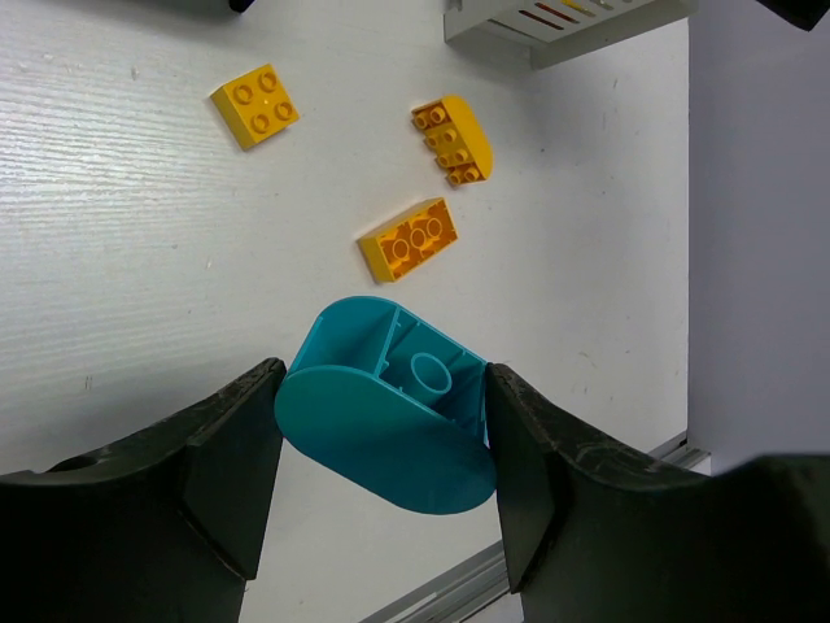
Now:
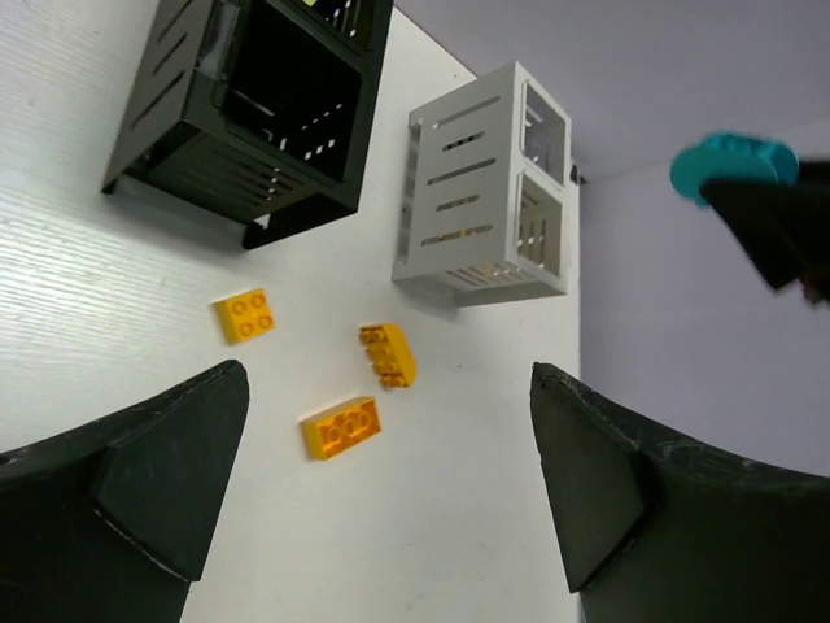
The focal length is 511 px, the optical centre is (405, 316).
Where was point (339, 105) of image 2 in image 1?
out of view
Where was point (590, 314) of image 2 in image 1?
[702, 66]
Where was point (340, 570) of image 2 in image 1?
hidden
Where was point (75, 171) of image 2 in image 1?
out of view
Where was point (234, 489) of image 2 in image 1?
[292, 328]
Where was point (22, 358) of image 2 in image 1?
out of view
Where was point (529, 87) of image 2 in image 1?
out of view
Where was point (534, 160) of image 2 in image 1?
out of view
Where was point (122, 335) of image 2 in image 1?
[99, 154]
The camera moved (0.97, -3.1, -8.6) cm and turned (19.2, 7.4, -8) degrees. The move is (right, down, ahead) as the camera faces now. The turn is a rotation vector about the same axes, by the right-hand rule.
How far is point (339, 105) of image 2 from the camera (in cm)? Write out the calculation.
In image 1: out of view, so can't triangulate
Estimated depth ≈ 31.9 cm
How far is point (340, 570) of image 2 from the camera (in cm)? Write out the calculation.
In image 1: hidden, so can't triangulate
Estimated depth ≈ 42.4 cm
